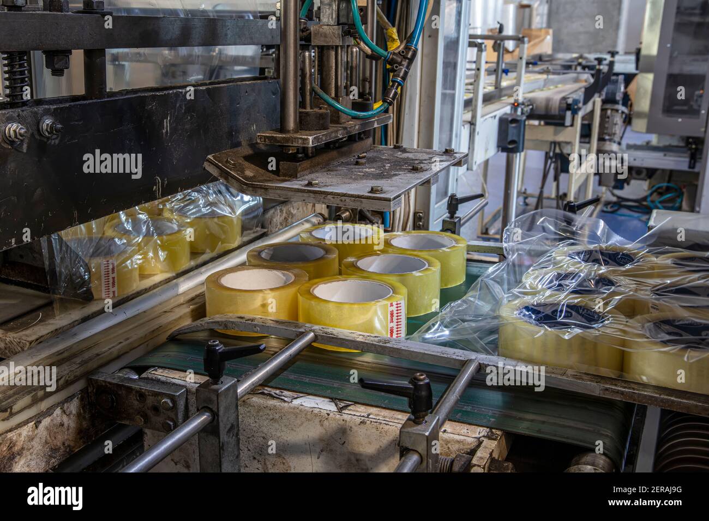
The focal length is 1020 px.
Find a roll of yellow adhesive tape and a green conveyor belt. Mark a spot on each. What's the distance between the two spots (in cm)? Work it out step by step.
Roll of yellow adhesive tape: pixel (563, 335), depth ≈ 84.4 cm
Green conveyor belt: pixel (470, 408), depth ≈ 81.9 cm
Gap in the image plane ≈ 9.8 cm
Depth gap = 84.4 - 81.9 = 2.5 cm
Total distance = sqrt(gap in the image plane^2 + depth gap^2) = sqrt(9.8^2 + 2.5^2) = 10.1 cm
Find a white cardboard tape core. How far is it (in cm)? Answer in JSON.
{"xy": [352, 291], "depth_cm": 98.2}
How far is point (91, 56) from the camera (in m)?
0.73
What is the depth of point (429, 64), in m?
1.37
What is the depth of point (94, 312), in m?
0.92
